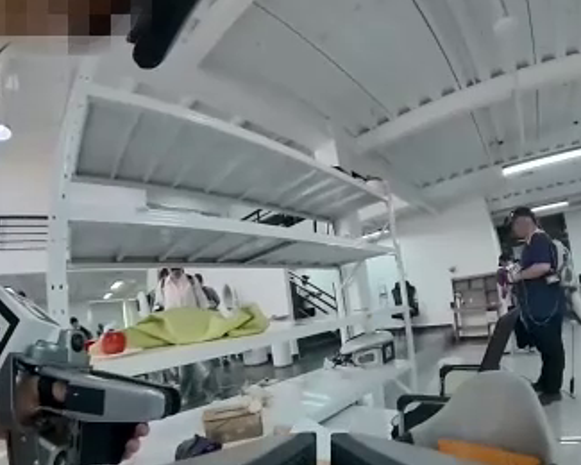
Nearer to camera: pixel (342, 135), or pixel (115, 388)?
Pixel (115, 388).

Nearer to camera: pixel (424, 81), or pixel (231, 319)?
Pixel (231, 319).

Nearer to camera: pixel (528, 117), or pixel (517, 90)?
Pixel (517, 90).

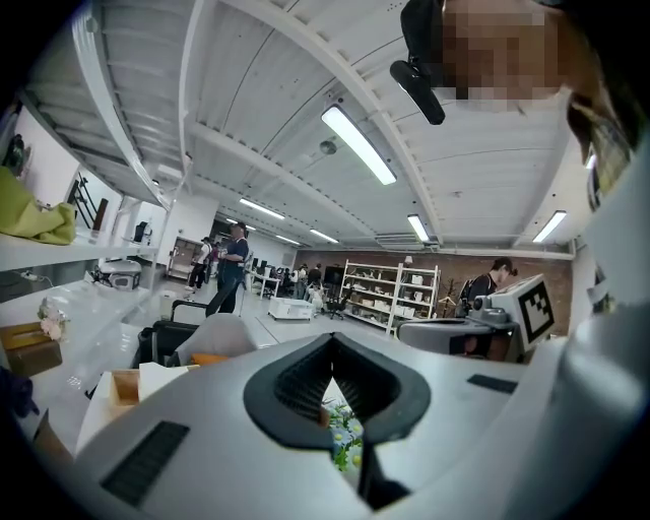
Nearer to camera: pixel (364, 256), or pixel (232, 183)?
Pixel (232, 183).

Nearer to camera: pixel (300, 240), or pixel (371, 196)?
Pixel (371, 196).

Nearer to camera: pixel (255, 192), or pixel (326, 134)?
Pixel (326, 134).

